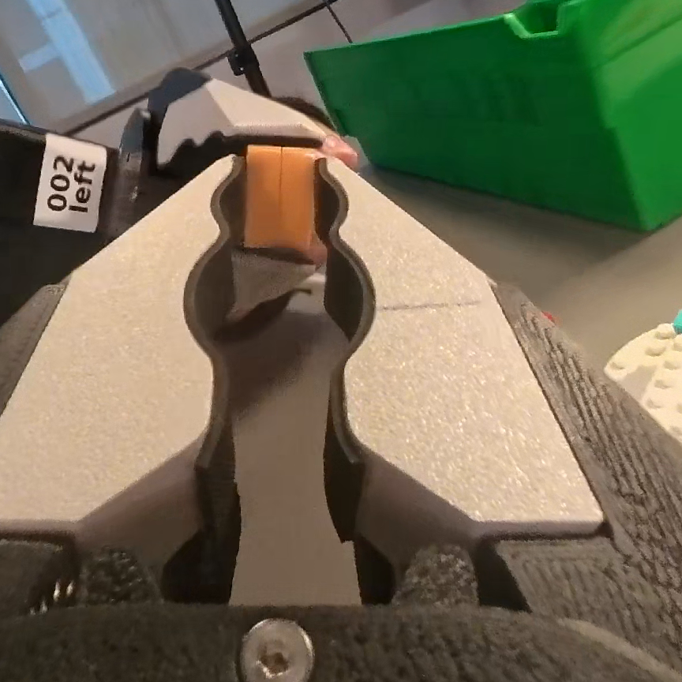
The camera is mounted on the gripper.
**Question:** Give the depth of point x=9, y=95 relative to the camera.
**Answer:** Maybe 260.2 cm.

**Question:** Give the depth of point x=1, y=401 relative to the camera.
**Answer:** Maybe 7.6 cm.

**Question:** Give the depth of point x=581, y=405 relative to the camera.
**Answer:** Maybe 8.2 cm.

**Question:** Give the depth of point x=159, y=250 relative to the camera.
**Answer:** Maybe 10.0 cm.

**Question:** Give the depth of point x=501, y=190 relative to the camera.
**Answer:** Maybe 34.1 cm.

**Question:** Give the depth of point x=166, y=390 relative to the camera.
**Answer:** Maybe 7.9 cm.

